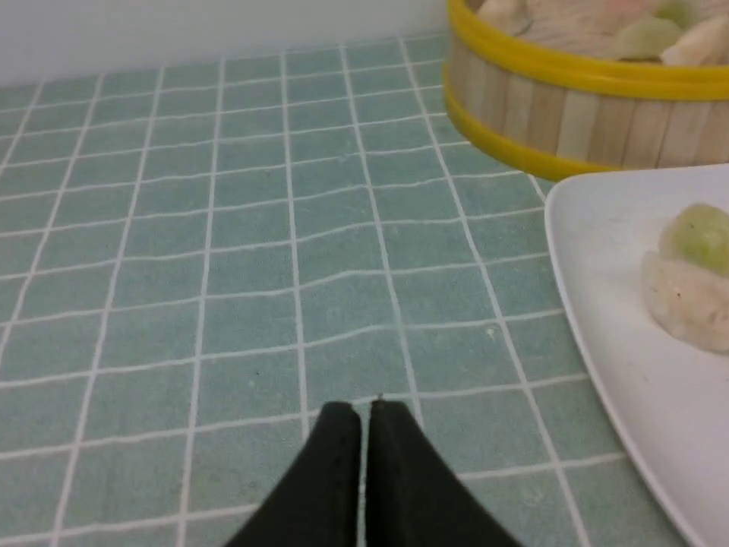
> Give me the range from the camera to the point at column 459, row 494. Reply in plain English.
The camera sees the point at column 459, row 494 at a depth of 8.4 centimetres.
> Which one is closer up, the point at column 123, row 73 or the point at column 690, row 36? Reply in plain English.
Comparing the point at column 123, row 73 with the point at column 690, row 36, the nearer to the camera is the point at column 690, row 36.
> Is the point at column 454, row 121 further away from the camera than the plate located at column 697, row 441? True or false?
True.
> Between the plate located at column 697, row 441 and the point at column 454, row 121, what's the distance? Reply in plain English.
distance from the plate located at column 697, row 441 to the point at column 454, row 121 is roughly 25.7 centimetres
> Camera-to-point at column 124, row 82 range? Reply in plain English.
By my estimate, the point at column 124, row 82 is 52.0 centimetres from the camera.
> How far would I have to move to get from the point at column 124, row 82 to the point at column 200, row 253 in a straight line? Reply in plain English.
A string stretched from the point at column 124, row 82 to the point at column 200, row 253 would measure 22.7 centimetres.
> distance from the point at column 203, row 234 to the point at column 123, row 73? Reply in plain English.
The distance from the point at column 203, row 234 to the point at column 123, row 73 is 22.7 centimetres.
